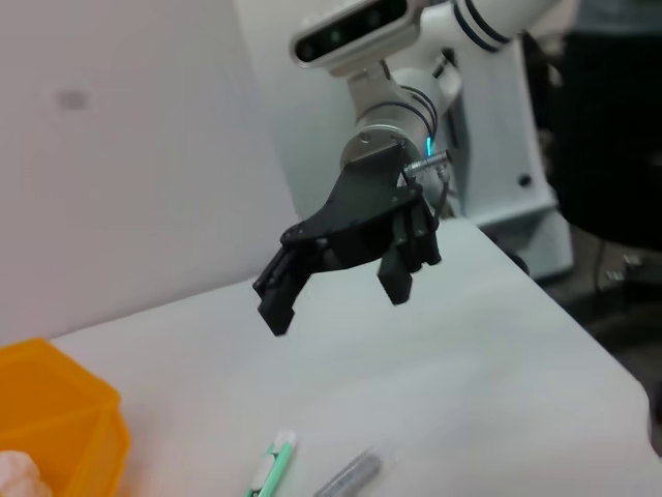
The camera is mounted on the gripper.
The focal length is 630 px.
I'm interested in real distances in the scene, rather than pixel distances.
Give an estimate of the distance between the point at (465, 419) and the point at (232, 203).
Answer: 428 mm.
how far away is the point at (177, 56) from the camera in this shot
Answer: 705 mm.
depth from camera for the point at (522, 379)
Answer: 450 mm.
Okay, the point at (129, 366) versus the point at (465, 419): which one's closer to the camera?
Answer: The point at (465, 419).
